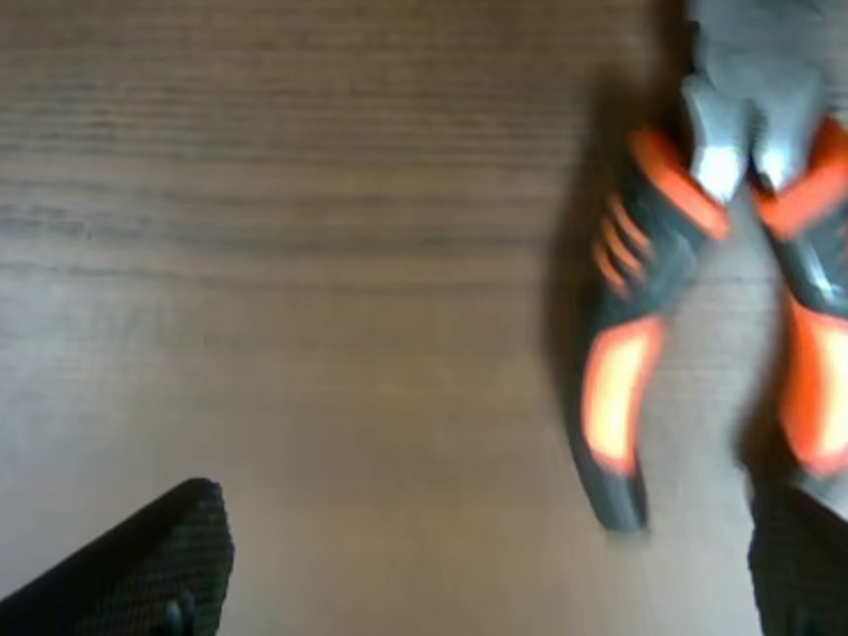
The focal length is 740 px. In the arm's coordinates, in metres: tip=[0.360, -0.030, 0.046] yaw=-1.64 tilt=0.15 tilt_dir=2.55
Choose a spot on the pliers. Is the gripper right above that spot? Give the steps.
Pliers: pixel (778, 154)
Spot straight below the gripper: (512, 273)
Offset right in the image ≈ 0.040 m
Offset up in the image ≈ 0.034 m
Image right, in the arm's axes = (cos(yaw), sin(yaw)) = (cos(-1.64), sin(-1.64)) = (-0.069, -0.998)
Image up, in the arm's axes = (-sin(yaw), cos(yaw)) = (0.998, -0.069)
Move = offset right * image right + offset up * image up = 0.040 * (-0.069, -0.998) + 0.034 * (0.998, -0.069) = (0.031, -0.042) m
New position = tip + move = (0.360, -0.030) + (0.031, -0.042) = (0.391, -0.072) m
Distance to move = sqrt(0.031^2 + (-0.042)^2) = 0.052 m
Lined up (within 0.02 m)? 0.052 >= 0.02, so no
